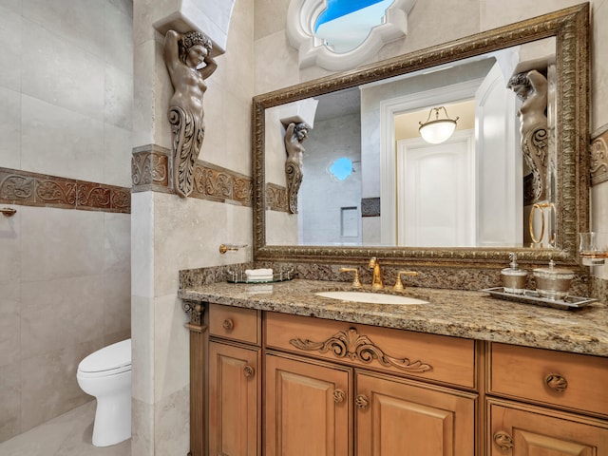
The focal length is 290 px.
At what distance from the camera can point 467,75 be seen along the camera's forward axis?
1.39 meters

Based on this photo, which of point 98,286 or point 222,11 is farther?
point 98,286

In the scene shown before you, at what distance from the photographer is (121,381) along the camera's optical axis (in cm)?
163

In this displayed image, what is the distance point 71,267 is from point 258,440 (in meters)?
1.72

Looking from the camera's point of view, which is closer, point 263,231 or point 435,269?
point 435,269

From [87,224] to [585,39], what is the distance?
2908 mm

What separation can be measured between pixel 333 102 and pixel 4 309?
88.1 inches

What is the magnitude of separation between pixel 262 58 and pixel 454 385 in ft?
6.50

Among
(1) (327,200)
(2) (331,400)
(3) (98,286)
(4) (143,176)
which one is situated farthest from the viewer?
(3) (98,286)

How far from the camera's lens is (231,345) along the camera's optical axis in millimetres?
1289

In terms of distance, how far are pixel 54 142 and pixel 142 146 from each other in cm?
111

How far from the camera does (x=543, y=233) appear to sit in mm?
1222

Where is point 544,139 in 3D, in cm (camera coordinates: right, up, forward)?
(101, 37, 123)

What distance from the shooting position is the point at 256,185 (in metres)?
1.86

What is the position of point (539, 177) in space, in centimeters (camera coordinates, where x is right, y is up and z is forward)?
(101, 22, 125)

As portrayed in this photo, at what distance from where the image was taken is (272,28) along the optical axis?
6.07 ft

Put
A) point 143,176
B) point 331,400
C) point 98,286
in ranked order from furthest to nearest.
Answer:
point 98,286, point 143,176, point 331,400

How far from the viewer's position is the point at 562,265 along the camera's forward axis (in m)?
1.17

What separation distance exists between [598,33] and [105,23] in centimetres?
300

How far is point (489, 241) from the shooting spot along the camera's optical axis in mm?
1327

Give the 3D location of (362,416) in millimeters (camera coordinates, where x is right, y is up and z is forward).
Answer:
(201, -647, 1004)

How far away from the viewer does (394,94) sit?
1.54 metres
